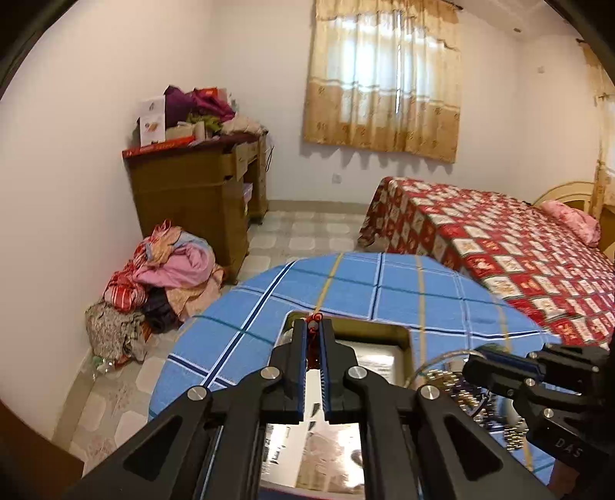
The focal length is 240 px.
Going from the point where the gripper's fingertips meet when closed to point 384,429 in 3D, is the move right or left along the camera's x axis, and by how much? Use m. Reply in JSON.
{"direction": "right", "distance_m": 0.020}

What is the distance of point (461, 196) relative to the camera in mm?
1074

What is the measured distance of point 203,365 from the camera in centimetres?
23.3

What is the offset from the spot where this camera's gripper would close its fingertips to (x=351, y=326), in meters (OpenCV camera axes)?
(0.049, 0.037, 0.139)

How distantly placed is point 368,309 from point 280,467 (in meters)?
0.24

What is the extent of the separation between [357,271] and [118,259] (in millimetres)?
1168

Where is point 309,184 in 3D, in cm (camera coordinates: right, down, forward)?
(-0.4, -76.1, 213.5)

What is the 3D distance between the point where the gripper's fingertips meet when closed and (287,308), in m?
0.20

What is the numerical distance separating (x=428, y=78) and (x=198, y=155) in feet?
6.63

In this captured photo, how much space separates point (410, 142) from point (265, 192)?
1393 mm

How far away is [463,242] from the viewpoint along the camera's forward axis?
57.8 cm

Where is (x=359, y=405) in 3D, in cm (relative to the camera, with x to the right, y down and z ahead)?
(1.6, 4.6, 6.7)

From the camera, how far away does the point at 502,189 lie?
6.358 ft

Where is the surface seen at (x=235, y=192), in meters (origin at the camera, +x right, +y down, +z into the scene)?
(-0.398, -0.388, 1.172)

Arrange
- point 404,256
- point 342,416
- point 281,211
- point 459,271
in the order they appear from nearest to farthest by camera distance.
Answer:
point 342,416 → point 404,256 → point 459,271 → point 281,211

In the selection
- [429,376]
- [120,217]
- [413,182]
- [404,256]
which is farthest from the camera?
[413,182]

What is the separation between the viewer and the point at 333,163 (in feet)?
6.62

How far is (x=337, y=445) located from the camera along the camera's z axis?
17.5 centimetres

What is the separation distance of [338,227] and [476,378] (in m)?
1.94

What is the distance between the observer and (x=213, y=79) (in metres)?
1.48

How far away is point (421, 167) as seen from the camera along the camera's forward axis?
6.508 feet

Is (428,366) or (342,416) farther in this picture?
(428,366)

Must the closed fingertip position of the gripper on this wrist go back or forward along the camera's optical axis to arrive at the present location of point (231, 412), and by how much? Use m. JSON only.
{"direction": "back", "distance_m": 0.073}

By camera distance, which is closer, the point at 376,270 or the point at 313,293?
the point at 313,293

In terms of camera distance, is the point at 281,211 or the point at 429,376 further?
the point at 281,211

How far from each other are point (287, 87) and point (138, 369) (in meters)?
2.22

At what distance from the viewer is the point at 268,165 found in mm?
2010
